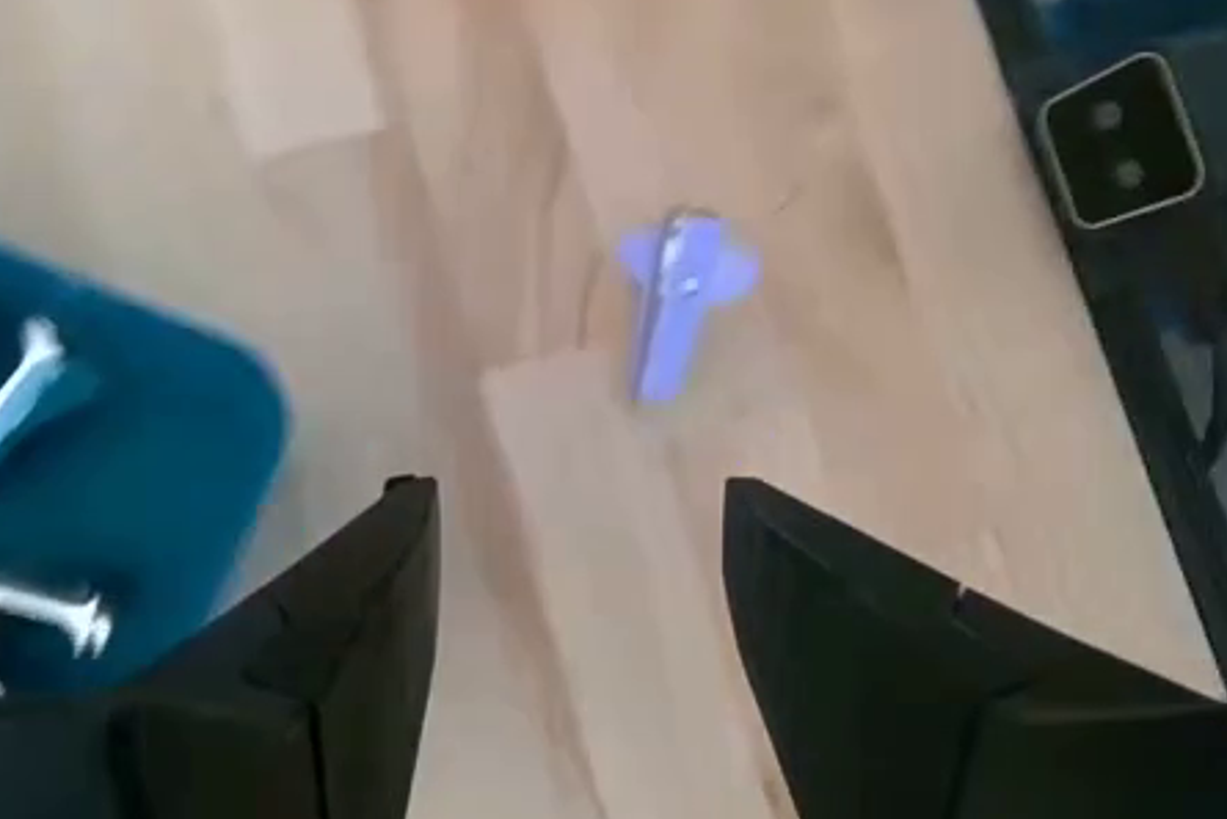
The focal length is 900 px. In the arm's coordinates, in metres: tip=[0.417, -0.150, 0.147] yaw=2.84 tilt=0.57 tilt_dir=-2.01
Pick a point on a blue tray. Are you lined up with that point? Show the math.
Blue tray: at (117, 503)
Spot straight below the gripper: (497, 547)
Error right in the image: about -0.104 m
Error up in the image: about 0.012 m
Image right, in the arm's axes = (cos(yaw), sin(yaw)) = (cos(2.84), sin(2.84)) = (-0.955, 0.297)
Image up, in the arm's axes = (-sin(yaw), cos(yaw)) = (-0.297, -0.955)
Move = error right * image right + error up * image up = -0.104 * (-0.955, 0.297) + 0.012 * (-0.297, -0.955) = (0.096, -0.042) m
Target = tip + move = (0.417, -0.150) + (0.096, -0.042) = (0.513, -0.192) m
Distance to move = sqrt(0.096^2 + (-0.042)^2) = 0.105 m
Lined up (within 0.02 m)? 0.105 >= 0.02, so no
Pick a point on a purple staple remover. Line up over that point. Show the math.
Purple staple remover: at (693, 266)
Spot straight below the gripper: (497, 547)
Error right in the image: about 0.048 m
Error up in the image: about 0.071 m
Image right, in the arm's axes = (cos(yaw), sin(yaw)) = (cos(2.84), sin(2.84)) = (-0.955, 0.297)
Image up, in the arm's axes = (-sin(yaw), cos(yaw)) = (-0.297, -0.955)
Move = error right * image right + error up * image up = 0.048 * (-0.955, 0.297) + 0.071 * (-0.297, -0.955) = (-0.067, -0.054) m
Target = tip + move = (0.417, -0.150) + (-0.067, -0.054) = (0.350, -0.204) m
Distance to move = sqrt((-0.067)^2 + (-0.054)^2) = 0.086 m
Lined up to begin with (within 0.02 m)? 0.086 >= 0.02, so no
